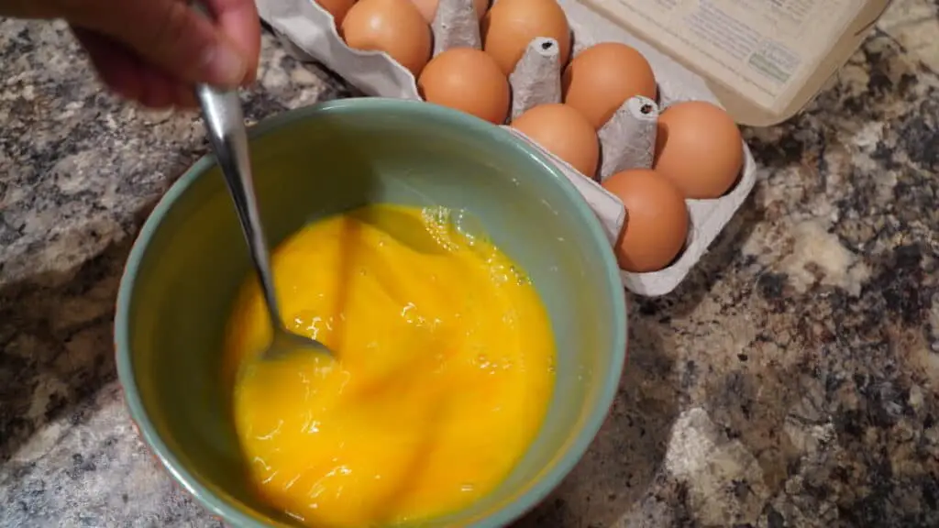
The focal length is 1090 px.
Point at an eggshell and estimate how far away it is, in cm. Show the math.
Position in the image: (649, 220)
Opposite edges: (642, 169), (656, 270)
Span in the image = √((656 - 642)² + (270 - 169)²) = 102 px
True span ≈ 4.0 cm
Depth = focal length · true span / span in the image = 1090 · 4.0 / 102 = 42.7 cm
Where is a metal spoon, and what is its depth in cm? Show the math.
Position in the image: (246, 206)
Opposite edges: (210, 86), (289, 351)
Span in the image = √((289 - 210)² + (351 - 86)²) = 277 px
True span ≈ 8.8 cm
Depth = focal length · true span / span in the image = 1090 · 8.8 / 277 = 34.6 cm
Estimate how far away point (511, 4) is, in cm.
47.9
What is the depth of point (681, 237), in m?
0.436
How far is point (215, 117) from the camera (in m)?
0.340
